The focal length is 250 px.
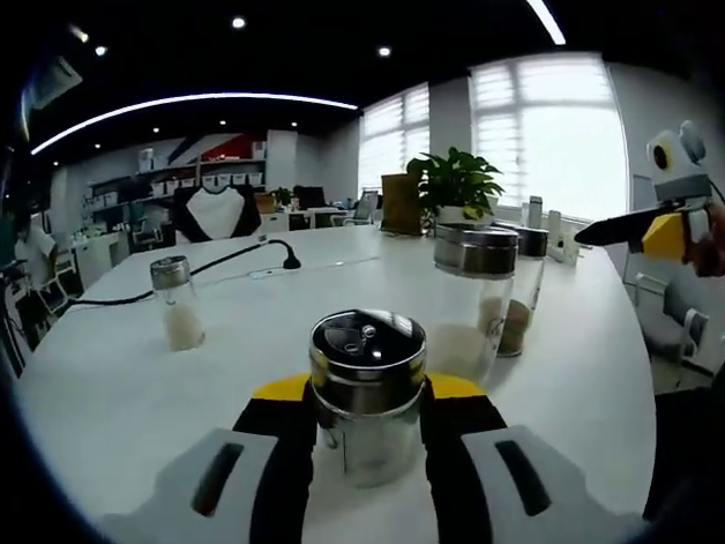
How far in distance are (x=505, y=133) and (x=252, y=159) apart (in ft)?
14.44

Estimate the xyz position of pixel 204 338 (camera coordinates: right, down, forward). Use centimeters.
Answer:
(-16.9, 7.1, 21.3)

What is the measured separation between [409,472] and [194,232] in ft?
3.84

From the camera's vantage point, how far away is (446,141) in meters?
2.48

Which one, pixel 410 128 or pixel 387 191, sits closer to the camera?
pixel 387 191

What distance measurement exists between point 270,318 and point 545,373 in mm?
297

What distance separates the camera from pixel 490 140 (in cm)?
204.9

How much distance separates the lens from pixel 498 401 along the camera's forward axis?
0.14 m

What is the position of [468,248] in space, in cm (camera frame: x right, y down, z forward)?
(5.5, -1.2, 11.9)

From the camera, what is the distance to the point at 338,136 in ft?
14.86

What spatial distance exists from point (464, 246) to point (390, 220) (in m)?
0.89

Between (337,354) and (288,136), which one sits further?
(288,136)

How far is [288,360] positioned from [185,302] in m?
0.12

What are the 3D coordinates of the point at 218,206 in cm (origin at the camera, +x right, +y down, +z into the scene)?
(-70.9, -32.0, 101.4)

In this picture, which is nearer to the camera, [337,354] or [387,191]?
[337,354]

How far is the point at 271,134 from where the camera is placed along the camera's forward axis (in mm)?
4292

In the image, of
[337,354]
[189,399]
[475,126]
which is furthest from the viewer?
[475,126]

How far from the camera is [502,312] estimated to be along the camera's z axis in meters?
0.13

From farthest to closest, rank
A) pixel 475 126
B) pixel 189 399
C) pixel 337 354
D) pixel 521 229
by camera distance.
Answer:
pixel 475 126, pixel 521 229, pixel 189 399, pixel 337 354

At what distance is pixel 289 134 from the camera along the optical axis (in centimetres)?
450.8

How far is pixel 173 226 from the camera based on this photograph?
82.8cm

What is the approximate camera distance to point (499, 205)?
214.5cm

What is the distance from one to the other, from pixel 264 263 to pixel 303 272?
0.11 m
